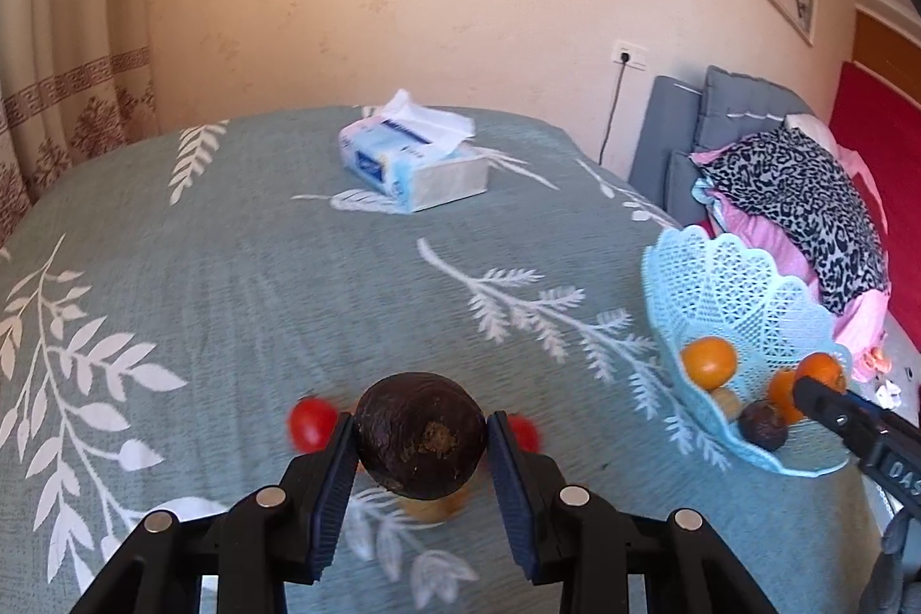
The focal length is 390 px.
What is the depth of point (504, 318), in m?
0.247
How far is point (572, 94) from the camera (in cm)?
110.8
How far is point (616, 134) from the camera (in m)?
1.260
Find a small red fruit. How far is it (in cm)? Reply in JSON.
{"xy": [311, 420], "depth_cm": 16.5}
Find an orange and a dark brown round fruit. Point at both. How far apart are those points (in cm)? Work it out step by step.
Orange: at (710, 360), depth ≈ 19.3 cm
Dark brown round fruit: at (421, 431), depth ≈ 10.6 cm
Difference across the image ≈ 17.9 cm
Depth difference = 19.3 − 10.6 = 8.7 cm
Total distance = √(difference across the image² + depth difference²) = √(17.9² + 8.7²) = 19.9 cm
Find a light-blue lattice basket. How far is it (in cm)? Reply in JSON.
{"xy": [703, 285], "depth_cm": 26.2}
